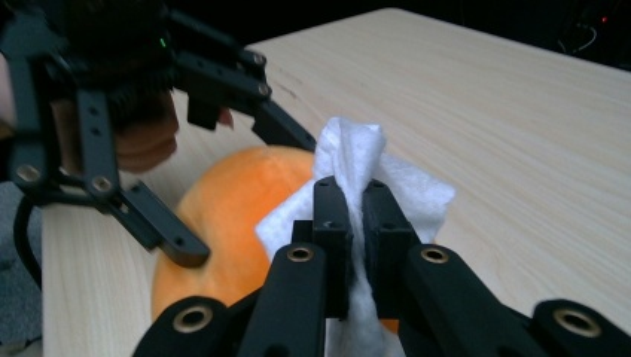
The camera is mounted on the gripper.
(1) Distance from camera: which is greater, the spot at [535, 204] or the white wipe located at [357, 158]? Reply in plain English.
Solution: The spot at [535, 204] is farther.
(2) What distance separates the spot at [223, 234] from the camera? In inches, please. Reply in plain English.
Solution: 4.1 inches, roughly.
(3) I'm trying to figure out if the spot at [316, 269] or the spot at [593, 15] is closer to the camera. Which? Reply in plain English.
Solution: The spot at [316, 269] sits closer.
(4) Find the distance between the spot at [192, 204] and the camera. In inches, please. Reply in plain English.
Solution: Roughly 4.9 inches.
(5) how far is it the white wipe located at [357, 158] to the spot at [192, 204]
In inches, please. Reply in plain English.
Solution: About 2.6 inches, straight-line.
